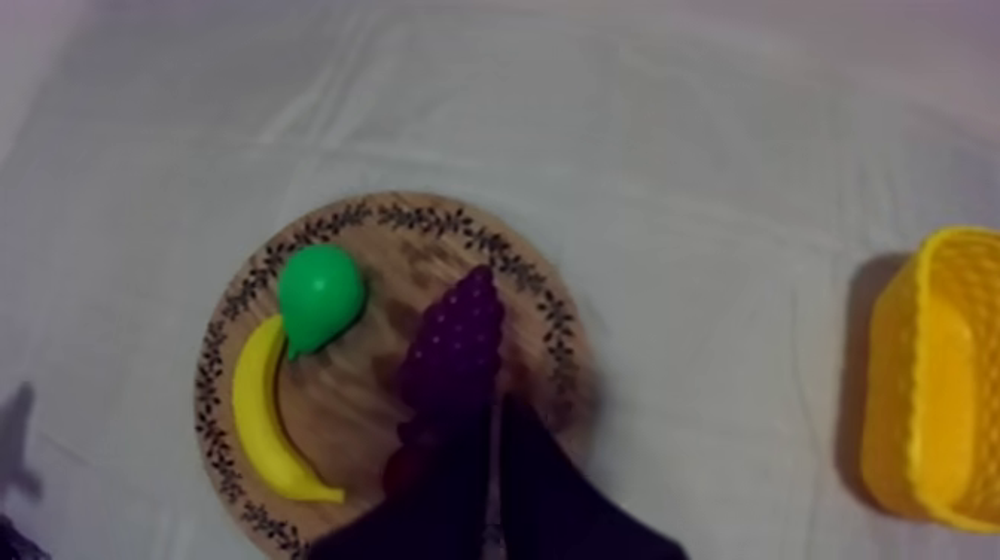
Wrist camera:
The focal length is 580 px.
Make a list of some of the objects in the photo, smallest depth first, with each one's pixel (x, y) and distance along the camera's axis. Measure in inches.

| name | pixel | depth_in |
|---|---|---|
| purple toy grapes | [448, 373] | 14.2 |
| yellow toy banana | [261, 434] | 14.3 |
| yellow plastic basket | [930, 452] | 14.7 |
| green toy pear | [322, 289] | 14.9 |
| round wooden plate | [340, 405] | 15.8 |

